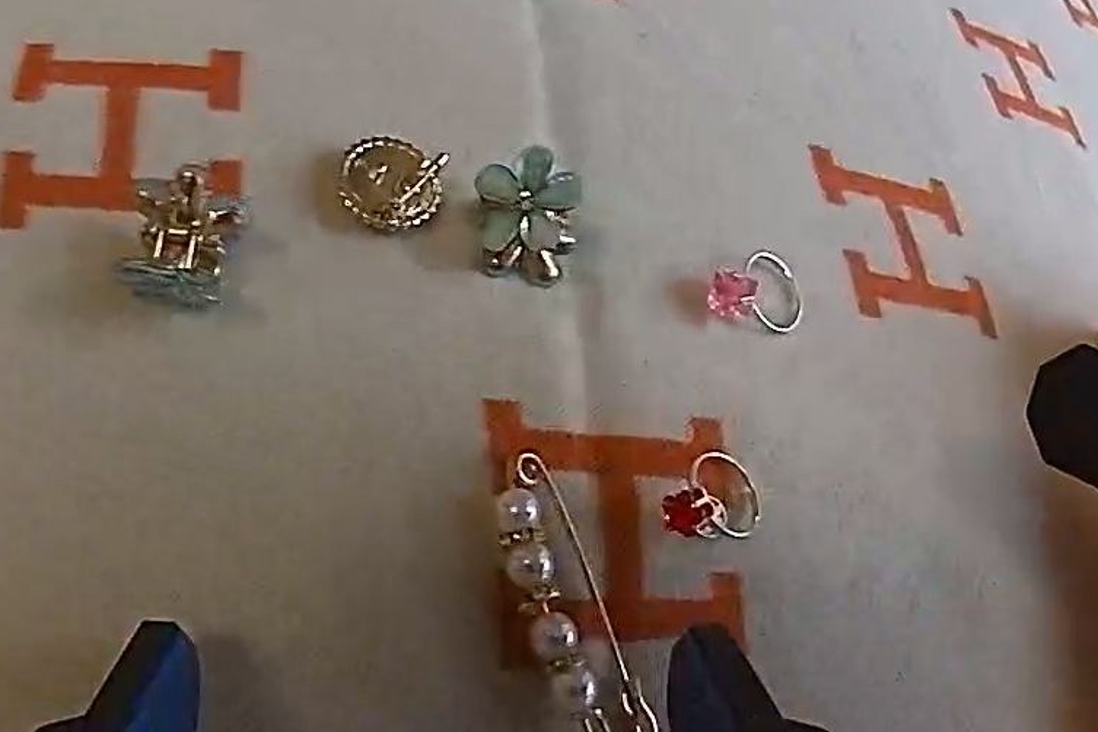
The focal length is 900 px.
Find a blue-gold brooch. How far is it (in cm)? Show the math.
Location: (181, 242)
Endpoints: (167, 299), (199, 165)
Span in the image = √((199 - 167)² + (299 - 165)²) = 138 px
Actual span ≈ 2.2 cm
Depth = focal length × actual span / span in the image = 900 × 2.2 / 138 = 14.3 cm
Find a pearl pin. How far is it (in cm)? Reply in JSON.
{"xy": [563, 614], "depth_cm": 13.6}
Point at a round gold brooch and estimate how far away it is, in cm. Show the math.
Location: (388, 184)
Endpoints: (335, 178), (443, 191)
Span in the image = √((443 - 335)² + (191 - 178)²) = 109 px
Actual span ≈ 1.9 cm
Depth = focal length × actual span / span in the image = 900 × 1.9 / 109 = 15.7 cm
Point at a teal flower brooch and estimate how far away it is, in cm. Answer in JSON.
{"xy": [527, 213], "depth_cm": 15.9}
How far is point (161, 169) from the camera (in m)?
0.153
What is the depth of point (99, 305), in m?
0.142
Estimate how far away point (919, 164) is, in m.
0.196
